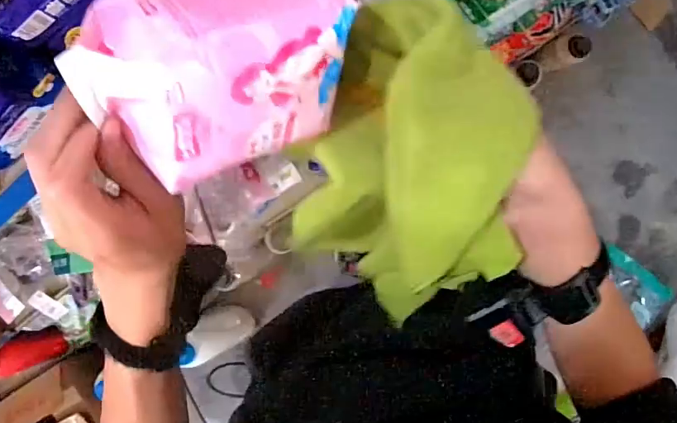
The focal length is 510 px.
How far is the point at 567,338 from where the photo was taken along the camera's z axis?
32.8 cm

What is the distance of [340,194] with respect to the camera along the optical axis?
0.905 feet

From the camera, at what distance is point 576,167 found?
127.4 centimetres

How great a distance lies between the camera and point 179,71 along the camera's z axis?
18.1 cm

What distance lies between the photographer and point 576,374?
342mm

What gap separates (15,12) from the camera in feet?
1.067

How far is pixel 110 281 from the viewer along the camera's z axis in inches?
10.76

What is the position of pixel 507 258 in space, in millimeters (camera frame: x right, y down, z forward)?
(100, 27, 287)

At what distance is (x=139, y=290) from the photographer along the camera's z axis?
0.889 feet

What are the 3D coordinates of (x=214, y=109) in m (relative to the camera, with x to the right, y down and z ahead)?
(-0.051, -0.042, 0.202)

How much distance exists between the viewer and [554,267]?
11.89 inches

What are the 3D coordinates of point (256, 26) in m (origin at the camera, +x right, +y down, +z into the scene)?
(-0.031, -0.075, 0.194)

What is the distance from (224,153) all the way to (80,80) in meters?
0.074
